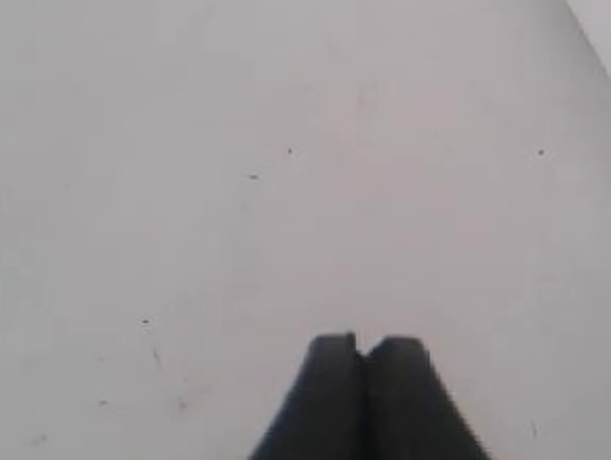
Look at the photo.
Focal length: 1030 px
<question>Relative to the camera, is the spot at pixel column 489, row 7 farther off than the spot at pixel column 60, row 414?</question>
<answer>Yes</answer>
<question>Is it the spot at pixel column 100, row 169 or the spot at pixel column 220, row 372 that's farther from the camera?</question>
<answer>For the spot at pixel column 100, row 169 versus the spot at pixel column 220, row 372, the deeper object is the spot at pixel column 100, row 169.</answer>
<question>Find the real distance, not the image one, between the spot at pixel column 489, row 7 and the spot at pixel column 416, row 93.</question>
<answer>Going straight from the spot at pixel column 489, row 7 to the spot at pixel column 416, row 93 covers 5.6 cm.</answer>
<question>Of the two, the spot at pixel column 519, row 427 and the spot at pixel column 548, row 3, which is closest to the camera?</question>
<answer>Of the spot at pixel column 519, row 427 and the spot at pixel column 548, row 3, the camera is closer to the spot at pixel column 519, row 427.</answer>
